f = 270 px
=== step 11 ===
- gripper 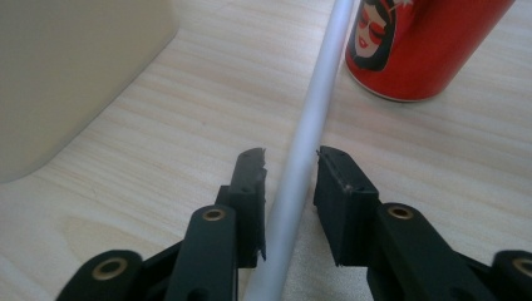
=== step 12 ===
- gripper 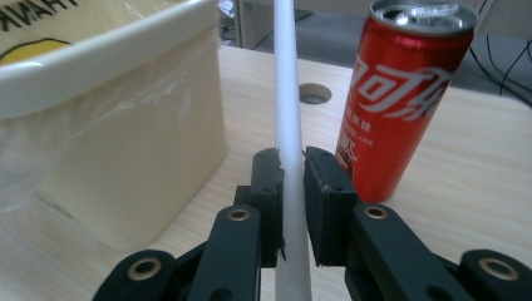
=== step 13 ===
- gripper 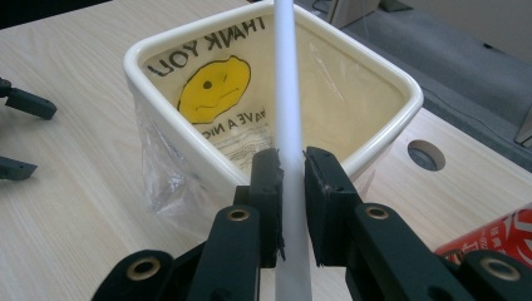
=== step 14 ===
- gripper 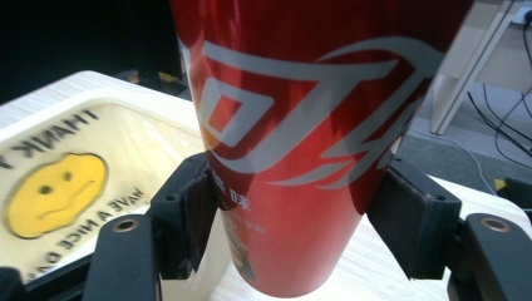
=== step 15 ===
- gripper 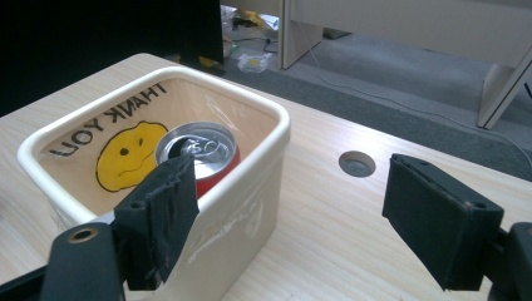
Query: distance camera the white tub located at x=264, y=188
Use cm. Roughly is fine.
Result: The depth is 22 cm.
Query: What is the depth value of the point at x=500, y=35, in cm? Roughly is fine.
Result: About 114 cm from the camera.
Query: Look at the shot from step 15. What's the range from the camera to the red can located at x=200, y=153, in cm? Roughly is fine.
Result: Roughly 18 cm from the viewpoint.
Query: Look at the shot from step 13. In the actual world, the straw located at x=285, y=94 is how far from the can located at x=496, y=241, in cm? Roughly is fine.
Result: Best guess: 20 cm.
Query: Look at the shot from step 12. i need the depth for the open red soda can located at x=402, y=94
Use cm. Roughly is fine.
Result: About 15 cm from the camera.
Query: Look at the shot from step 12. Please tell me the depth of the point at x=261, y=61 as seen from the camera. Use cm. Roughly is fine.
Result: Around 41 cm.
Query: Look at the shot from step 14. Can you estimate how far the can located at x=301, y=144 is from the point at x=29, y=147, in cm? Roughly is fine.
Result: Approximately 25 cm.
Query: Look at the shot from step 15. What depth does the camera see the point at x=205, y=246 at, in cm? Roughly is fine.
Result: Approximately 17 cm.
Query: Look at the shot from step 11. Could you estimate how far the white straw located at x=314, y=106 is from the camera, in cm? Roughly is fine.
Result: Approximately 14 cm.
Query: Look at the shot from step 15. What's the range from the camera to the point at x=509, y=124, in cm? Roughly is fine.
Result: The depth is 140 cm.
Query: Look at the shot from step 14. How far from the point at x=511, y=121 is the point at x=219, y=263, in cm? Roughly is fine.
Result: ~203 cm
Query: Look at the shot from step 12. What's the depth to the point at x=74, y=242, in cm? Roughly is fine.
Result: About 21 cm.
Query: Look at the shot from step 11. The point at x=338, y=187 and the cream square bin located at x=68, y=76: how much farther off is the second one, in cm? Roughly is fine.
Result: The cream square bin located at x=68, y=76 is 4 cm farther back.
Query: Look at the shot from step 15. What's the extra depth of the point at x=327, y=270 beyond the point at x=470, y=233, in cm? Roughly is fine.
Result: 21 cm farther.
